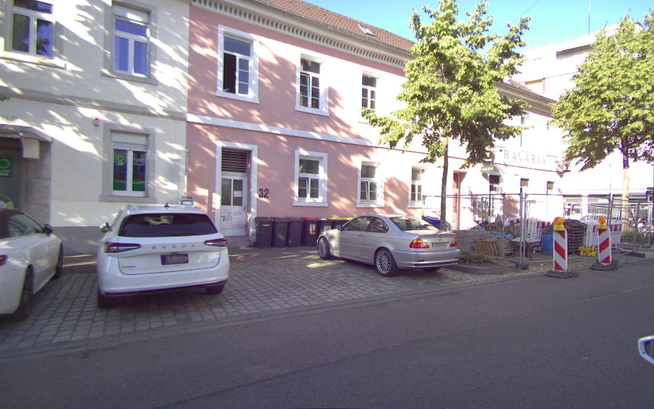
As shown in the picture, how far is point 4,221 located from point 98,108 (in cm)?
642

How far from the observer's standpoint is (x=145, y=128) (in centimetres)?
1049

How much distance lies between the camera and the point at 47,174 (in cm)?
922

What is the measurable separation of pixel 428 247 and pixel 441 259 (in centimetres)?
44

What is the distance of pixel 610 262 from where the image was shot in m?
10.5

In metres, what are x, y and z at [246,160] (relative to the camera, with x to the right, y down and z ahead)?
(-3.12, -1.67, 12.62)

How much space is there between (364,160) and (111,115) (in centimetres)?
949

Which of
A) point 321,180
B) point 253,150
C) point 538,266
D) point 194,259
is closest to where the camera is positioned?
point 194,259

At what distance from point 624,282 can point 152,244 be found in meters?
9.42

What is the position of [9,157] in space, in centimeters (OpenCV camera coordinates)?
(-844, -125, 884)

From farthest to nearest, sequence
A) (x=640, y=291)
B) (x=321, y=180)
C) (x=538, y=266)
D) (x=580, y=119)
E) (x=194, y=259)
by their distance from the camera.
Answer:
(x=580, y=119), (x=321, y=180), (x=538, y=266), (x=640, y=291), (x=194, y=259)

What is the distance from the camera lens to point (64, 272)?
282 inches

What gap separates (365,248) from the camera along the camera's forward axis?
27.0 feet

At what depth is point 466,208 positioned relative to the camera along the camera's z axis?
60.0ft

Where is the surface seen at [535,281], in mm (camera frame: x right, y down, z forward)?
(4601, 1586, 7484)

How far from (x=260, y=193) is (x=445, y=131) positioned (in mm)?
6654

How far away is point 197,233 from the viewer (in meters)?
4.81

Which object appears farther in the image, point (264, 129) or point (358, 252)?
point (264, 129)

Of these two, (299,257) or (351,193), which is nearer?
(299,257)

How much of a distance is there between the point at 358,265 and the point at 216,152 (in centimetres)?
636

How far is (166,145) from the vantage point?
10772 millimetres

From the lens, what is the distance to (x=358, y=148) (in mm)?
14545

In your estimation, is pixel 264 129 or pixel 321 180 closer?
pixel 264 129
